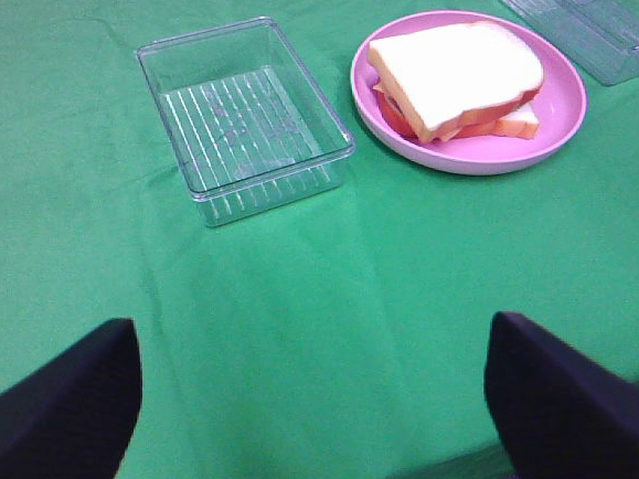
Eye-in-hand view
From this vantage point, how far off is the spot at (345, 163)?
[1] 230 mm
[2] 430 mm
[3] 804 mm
[2]
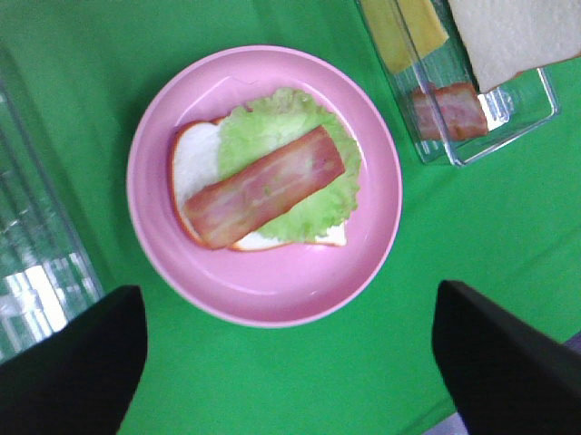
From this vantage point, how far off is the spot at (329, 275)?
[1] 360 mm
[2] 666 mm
[1]
